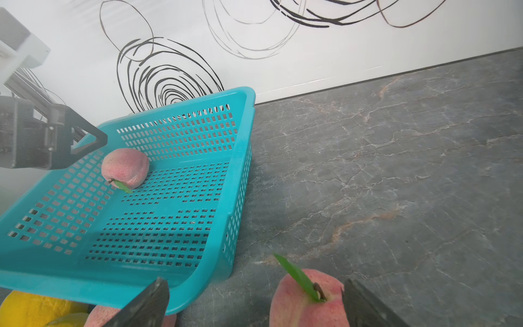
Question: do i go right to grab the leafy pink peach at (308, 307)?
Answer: yes

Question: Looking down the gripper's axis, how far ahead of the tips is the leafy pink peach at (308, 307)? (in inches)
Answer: 0.4 inches

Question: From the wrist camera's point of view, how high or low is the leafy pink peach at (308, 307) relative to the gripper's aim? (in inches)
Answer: 2.0 inches down

